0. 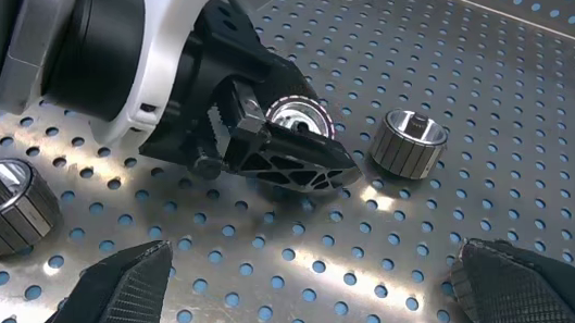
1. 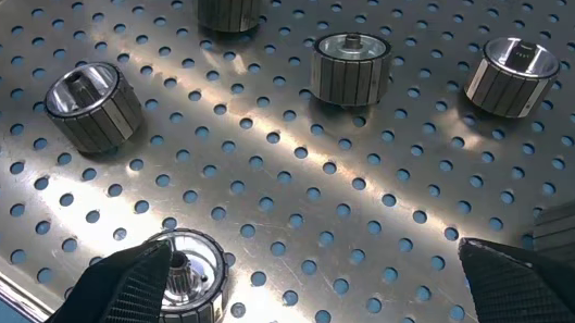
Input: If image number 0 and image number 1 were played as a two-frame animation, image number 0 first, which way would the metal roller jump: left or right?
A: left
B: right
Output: A: left
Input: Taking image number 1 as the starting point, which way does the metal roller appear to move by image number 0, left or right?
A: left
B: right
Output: B: right
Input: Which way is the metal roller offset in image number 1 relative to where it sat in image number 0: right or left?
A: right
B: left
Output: B: left
